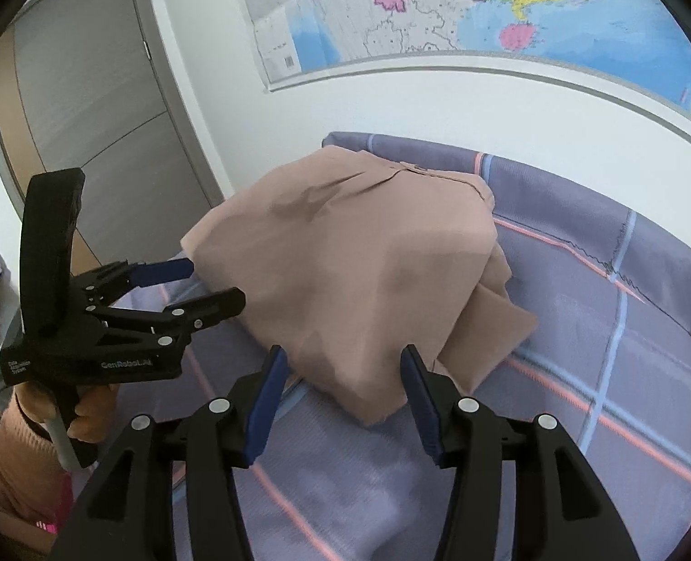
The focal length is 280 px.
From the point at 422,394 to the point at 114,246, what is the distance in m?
1.21

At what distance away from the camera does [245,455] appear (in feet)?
0.20

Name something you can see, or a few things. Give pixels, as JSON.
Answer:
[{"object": "folded tan cotton garment", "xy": [365, 270]}, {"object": "purple plaid bedsheet", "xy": [591, 334]}]

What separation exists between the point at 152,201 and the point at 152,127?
31.2cm

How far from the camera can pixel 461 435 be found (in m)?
0.07

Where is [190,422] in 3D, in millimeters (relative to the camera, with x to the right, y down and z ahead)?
(-44, 40, 64)

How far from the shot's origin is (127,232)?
0.86 m

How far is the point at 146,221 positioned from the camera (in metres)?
0.92

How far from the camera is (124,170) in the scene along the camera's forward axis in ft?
2.57

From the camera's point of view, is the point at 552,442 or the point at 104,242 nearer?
the point at 552,442

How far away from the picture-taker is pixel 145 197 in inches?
34.99

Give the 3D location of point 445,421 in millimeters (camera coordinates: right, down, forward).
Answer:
(29, 41, 71)

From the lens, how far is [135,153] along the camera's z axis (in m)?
0.80

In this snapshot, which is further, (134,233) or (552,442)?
(134,233)

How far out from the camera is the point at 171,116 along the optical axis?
0.85 m

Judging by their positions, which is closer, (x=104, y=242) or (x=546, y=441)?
(x=546, y=441)

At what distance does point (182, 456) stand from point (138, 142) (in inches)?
47.82

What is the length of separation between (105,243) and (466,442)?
4.012ft
